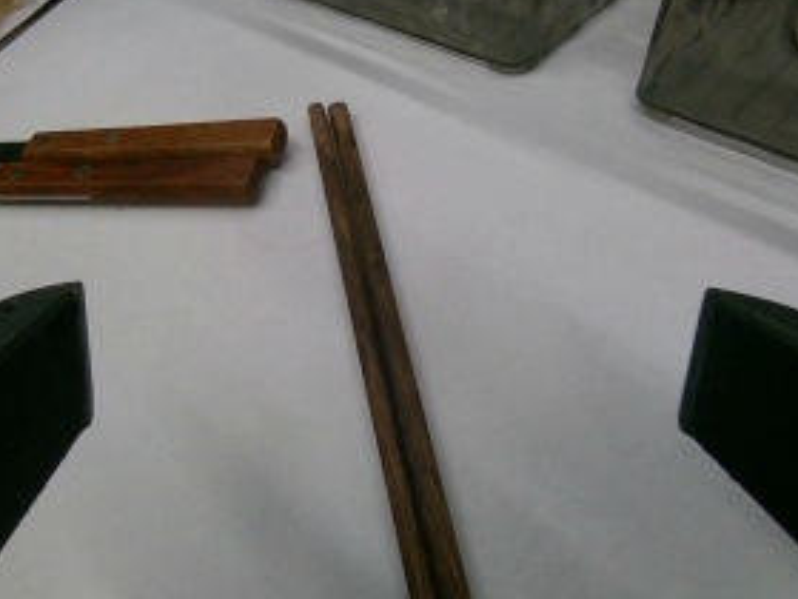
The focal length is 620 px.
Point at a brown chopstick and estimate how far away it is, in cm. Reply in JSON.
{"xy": [428, 549], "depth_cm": 12.5}
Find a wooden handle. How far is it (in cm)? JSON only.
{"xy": [195, 178], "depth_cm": 19.8}
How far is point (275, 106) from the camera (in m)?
0.233
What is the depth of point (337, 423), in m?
0.146
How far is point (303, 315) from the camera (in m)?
0.168
